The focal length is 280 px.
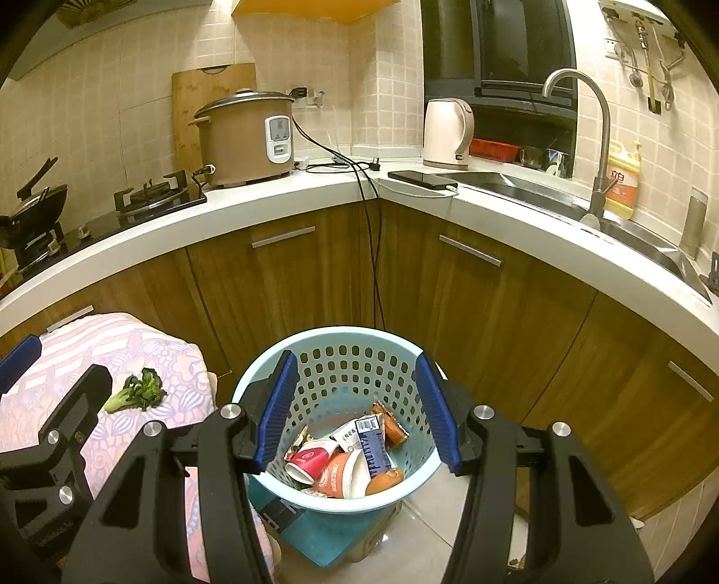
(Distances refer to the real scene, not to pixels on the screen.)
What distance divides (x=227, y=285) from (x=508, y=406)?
0.658 m

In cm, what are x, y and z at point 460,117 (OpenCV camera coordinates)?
(31.4, -53.6, 68.9)

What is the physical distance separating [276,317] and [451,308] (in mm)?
404

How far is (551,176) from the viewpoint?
718 mm

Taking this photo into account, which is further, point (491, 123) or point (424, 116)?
point (424, 116)

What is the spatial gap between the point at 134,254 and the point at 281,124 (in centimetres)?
44.7

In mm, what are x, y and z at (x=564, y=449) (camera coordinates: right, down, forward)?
(61, 47, 55)

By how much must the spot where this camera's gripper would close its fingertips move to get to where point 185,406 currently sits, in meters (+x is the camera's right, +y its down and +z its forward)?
(-0.185, 0.085, 0.105)

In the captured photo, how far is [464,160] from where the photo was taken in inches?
31.07

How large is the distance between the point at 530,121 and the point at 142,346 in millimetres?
1252

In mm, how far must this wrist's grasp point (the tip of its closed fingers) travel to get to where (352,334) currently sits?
286

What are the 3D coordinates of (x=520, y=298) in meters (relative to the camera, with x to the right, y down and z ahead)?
(0.285, 0.010, 0.428)

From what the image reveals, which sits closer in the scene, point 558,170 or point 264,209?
point 264,209

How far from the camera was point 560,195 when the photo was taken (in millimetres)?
631

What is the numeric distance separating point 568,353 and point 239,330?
67.1 centimetres

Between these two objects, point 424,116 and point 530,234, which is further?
point 424,116

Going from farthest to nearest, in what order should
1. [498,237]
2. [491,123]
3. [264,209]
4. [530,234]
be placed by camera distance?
[491,123] > [264,209] > [498,237] > [530,234]

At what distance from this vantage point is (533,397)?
450 mm

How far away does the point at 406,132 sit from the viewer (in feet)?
3.463

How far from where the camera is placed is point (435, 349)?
668 mm

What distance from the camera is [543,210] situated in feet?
1.355

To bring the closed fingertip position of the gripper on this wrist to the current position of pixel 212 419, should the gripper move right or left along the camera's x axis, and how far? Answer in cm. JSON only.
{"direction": "left", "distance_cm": 4.5}

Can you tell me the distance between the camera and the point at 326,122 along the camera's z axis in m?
1.028

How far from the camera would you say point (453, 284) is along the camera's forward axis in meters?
0.558

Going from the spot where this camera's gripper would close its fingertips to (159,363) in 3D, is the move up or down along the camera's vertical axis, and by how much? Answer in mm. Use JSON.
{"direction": "down", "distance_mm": 53}

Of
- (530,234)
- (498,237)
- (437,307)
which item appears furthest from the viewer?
(437,307)

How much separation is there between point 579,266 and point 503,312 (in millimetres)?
187
